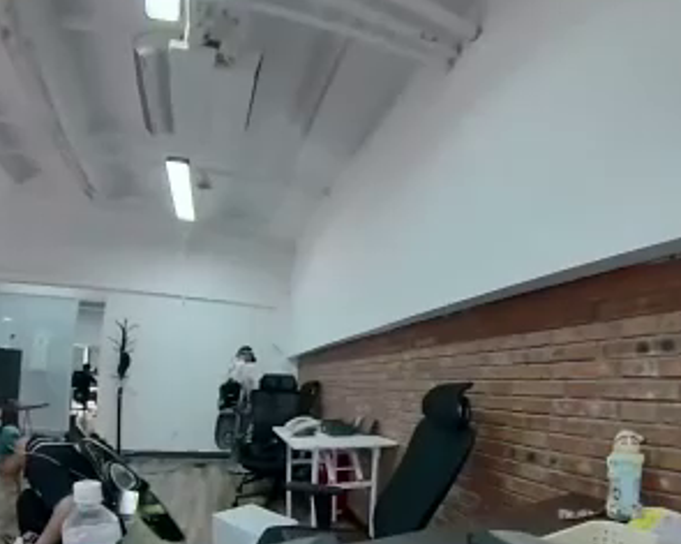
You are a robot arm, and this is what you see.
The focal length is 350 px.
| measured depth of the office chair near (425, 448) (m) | 1.2 |
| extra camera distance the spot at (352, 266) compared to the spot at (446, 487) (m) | 1.8 |
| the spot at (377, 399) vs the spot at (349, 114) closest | spot at (377, 399) |
